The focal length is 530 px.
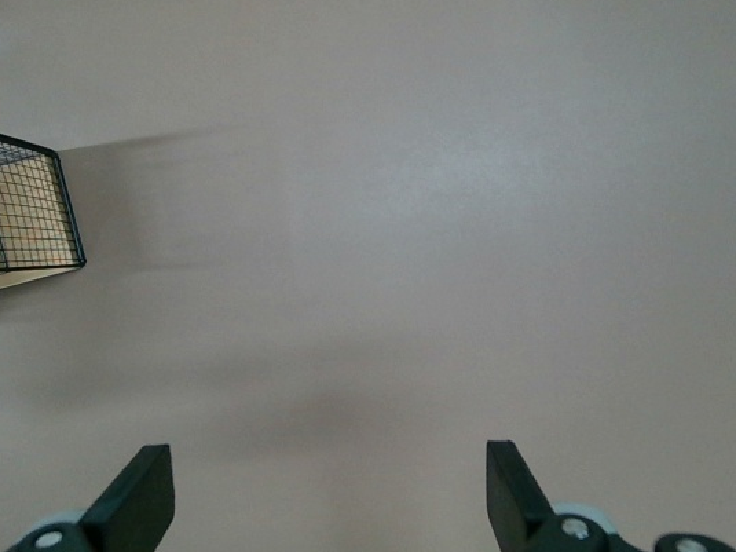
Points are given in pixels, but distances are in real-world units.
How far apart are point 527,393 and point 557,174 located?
0.278 metres

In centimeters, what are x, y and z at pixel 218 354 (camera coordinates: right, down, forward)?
(-19.6, 10.2, 69.9)

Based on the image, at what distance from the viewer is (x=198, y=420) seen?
27.82 inches

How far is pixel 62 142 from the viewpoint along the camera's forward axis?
27.13 inches

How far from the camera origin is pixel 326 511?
70.6cm

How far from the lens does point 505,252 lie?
66.9cm

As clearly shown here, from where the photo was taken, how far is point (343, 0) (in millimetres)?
656

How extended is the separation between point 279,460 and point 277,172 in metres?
0.375

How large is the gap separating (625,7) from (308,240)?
0.485 meters

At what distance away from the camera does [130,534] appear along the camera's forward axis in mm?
124

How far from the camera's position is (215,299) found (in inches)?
27.30

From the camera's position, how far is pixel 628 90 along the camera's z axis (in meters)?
0.645

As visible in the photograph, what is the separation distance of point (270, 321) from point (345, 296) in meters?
0.104

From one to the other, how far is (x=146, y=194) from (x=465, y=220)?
414mm

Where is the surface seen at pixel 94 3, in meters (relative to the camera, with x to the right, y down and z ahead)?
(-0.357, -0.355, 0.674)

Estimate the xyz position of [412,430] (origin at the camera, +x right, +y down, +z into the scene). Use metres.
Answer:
(0.056, 0.198, 0.692)

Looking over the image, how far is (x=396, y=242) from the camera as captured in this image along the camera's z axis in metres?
0.675
